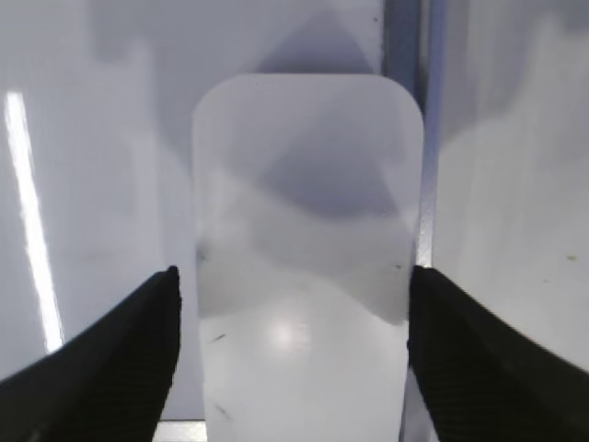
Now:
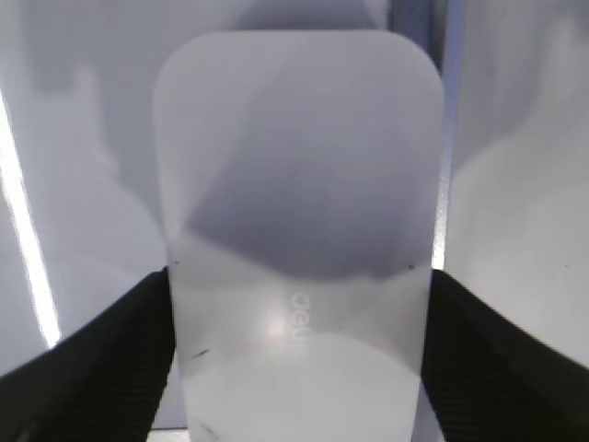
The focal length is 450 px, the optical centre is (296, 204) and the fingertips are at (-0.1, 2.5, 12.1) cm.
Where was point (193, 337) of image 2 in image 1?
[213, 323]
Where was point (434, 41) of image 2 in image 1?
[419, 83]
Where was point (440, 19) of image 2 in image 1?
[424, 67]
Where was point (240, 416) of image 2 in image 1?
[250, 398]
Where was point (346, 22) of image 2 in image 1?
[347, 65]
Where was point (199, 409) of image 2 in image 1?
[214, 390]
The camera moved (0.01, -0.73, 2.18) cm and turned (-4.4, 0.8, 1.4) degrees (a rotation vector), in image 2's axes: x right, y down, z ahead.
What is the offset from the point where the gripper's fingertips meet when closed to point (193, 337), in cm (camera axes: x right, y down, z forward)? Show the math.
Same point in image 1: (213, 323)
Lens distortion: small
Corrected for the turn = (213, 323) rotated by (4.4, -0.8, -1.4) degrees = (210, 289)
Parallax in y = 289 - 337 = -48 px
Pixels from centre = 289 - 204 = 85 px
Depth = (focal length · move down - pixels from centre · move ahead) / parallax = (450 · (-0.73) - 85 · 2.18) / (-48) = (-328.5 - 185.3) / (-48) = -513.8 / (-48) = 10.7 cm
Right of the camera = (x - centre x) · depth / focal length = (193 - 296) · 10.7 / 450 = -2.4 cm
Down from the camera = (y - centre y) · depth / focal length = (337 - 204) · 10.7 / 450 = 3.2 cm
Offset = (right, down, depth) - fingertips = (-2.4, 3.2, 10.7) - (-0.1, 2.5, 12.1) = (-2.3, 0.7, -1.4) cm
If I closed now, would that point be between the fingertips? maybe
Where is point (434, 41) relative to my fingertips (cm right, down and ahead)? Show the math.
Same point in image 1: (419, 83)
Lens distortion: small
Corrected for the turn = (419, 83) rotated by (4.4, -0.8, -1.4) degrees = (412, 43)
Parallax in x = 412 - 434 = -22 px
Pixels from centre = 412 - 296 = 116 px
Depth = (focal length · move right - pixels from centre · move ahead) / parallax = (450 · 0.01 - 116 · 2.18) / (-22) = (4.5 - 252.88) / (-22) = -248.38 / (-22) = 11.3 cm
Right of the camera = (x - centre x) · depth / focal length = (434 - 296) · 11.3 / 450 = 3.5 cm
Down from the camera = (y - centre y) · depth / focal length = (41 - 204) · 11.3 / 450 = -4.1 cm
Offset = (right, down, depth) - fingertips = (3.5, -4.1, 11.3) - (-0.1, 2.5, 12.1) = (3.6, -6.6, -0.8) cm
If I closed now, would that point be between the fingertips? no
